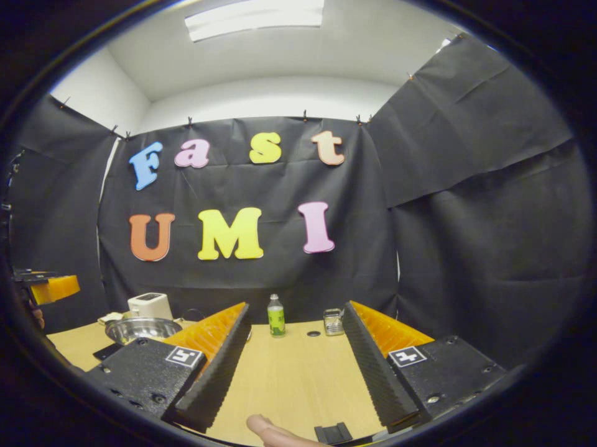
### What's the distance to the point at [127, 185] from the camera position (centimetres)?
97.5

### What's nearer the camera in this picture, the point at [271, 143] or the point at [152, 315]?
point at [152, 315]

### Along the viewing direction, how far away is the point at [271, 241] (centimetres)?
107.2

